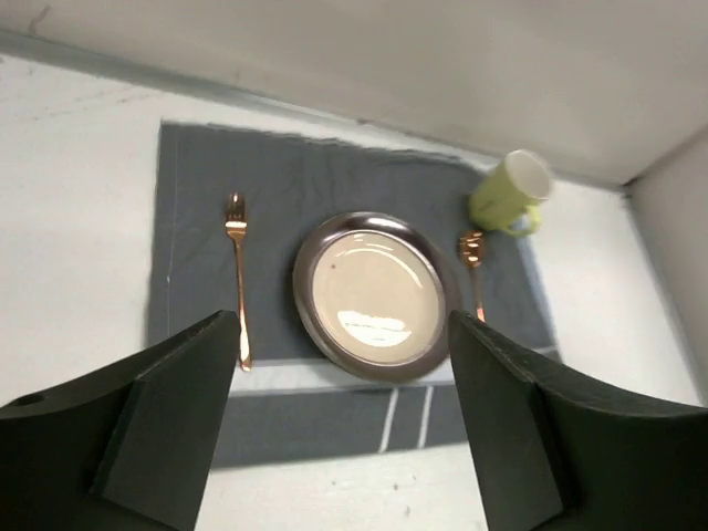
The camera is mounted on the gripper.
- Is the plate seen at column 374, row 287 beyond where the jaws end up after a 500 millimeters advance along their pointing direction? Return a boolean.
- false
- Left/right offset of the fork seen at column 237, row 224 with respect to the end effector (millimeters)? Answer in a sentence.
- Laterally, the fork seen at column 237, row 224 lies away from the gripper tips by 134 millimeters to the left.
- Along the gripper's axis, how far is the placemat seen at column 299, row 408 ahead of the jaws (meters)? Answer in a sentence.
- Projected onto the approach axis, the distance from the fingertips to the placemat seen at column 299, row 408 comes to 0.093 meters.
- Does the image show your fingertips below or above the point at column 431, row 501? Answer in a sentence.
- In the image, the fingertips are above the point at column 431, row 501.
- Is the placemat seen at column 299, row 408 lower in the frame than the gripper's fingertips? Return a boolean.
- True.
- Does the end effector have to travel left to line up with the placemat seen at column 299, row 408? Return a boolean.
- true
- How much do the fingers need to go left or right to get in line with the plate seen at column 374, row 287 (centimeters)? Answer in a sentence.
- Lining my fingers up with the plate seen at column 374, row 287 takes a sideways move of 2.9 centimeters to the right.
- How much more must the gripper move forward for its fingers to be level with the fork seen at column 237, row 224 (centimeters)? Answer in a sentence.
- The fingertips would draw level with the fork seen at column 237, row 224 after a forward move of 28.4 centimeters.
